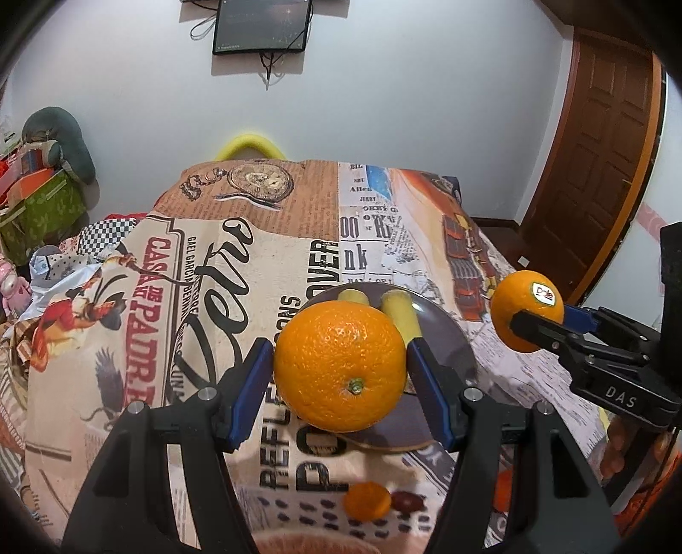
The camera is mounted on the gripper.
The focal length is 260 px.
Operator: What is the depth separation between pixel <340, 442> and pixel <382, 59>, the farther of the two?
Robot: 75.2 centimeters
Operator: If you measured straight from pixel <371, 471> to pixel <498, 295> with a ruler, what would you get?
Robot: 16.9 centimeters
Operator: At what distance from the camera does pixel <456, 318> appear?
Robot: 30.4 centimeters
